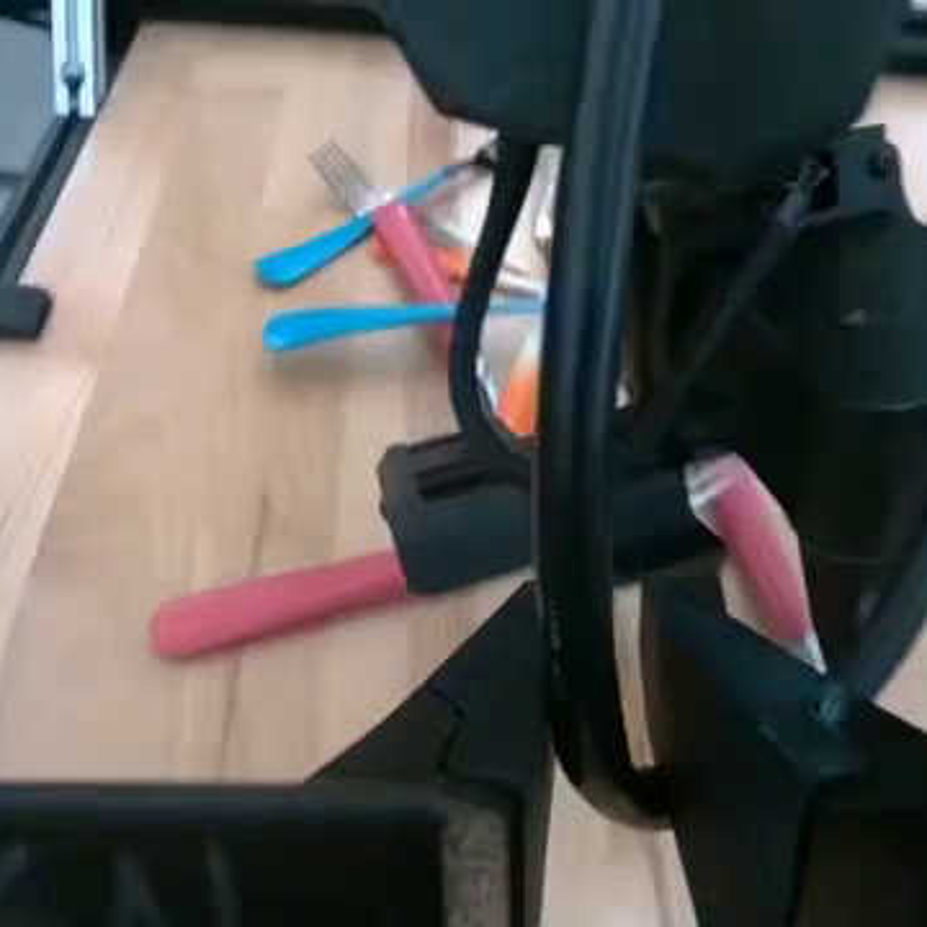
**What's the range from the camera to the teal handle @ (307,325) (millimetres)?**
The range from the camera to the teal handle @ (307,325) is 296 millimeters.

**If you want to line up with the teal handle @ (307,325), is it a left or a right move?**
To reach the teal handle @ (307,325), the hand has to go left.

